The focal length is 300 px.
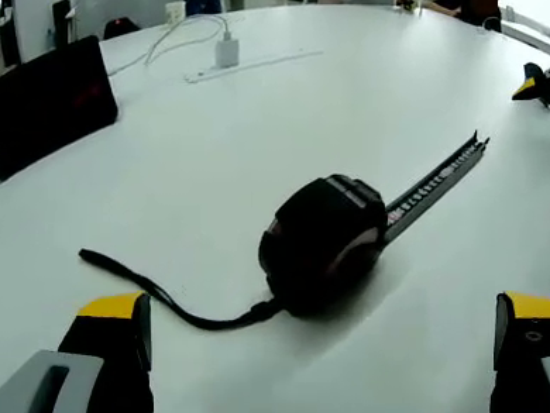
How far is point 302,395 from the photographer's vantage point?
16.1 centimetres

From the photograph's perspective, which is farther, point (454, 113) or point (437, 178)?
point (454, 113)

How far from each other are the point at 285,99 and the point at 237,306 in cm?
32.6

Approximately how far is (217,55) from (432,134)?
40.5 centimetres

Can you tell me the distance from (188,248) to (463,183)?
29.5 cm

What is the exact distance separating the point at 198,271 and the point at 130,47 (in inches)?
30.04

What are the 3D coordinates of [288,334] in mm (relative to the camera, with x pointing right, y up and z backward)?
(6, -88, -192)

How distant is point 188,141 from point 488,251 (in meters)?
0.354

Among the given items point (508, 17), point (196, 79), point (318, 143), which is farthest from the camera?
point (508, 17)

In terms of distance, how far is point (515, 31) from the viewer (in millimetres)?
1880

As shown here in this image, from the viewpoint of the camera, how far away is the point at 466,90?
48.0cm

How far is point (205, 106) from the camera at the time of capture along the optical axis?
0.420 m

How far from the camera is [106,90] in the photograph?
1.236 feet

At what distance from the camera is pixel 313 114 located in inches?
15.65

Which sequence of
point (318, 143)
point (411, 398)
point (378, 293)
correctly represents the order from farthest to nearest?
point (318, 143) > point (378, 293) > point (411, 398)

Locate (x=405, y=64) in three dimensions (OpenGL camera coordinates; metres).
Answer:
(0.287, 0.318, -0.569)

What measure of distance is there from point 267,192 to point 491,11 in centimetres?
197.1

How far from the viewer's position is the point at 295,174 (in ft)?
1.021

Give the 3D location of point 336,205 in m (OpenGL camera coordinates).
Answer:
(0.033, 0.001, -0.158)

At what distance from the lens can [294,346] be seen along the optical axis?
186 millimetres

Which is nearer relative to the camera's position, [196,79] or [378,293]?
[378,293]

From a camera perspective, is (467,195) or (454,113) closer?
(467,195)

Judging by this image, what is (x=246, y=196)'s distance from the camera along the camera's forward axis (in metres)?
0.290
